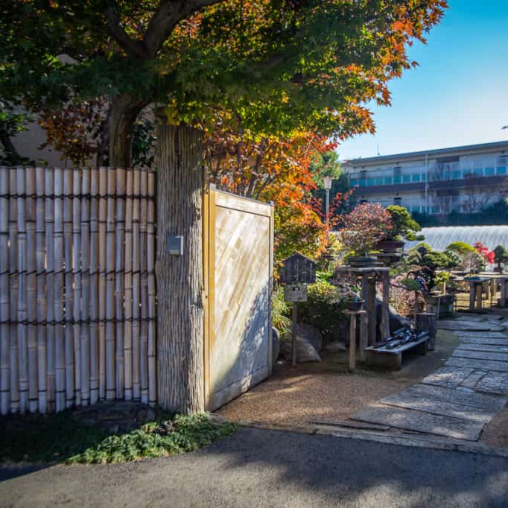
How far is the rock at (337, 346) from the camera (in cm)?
754.9
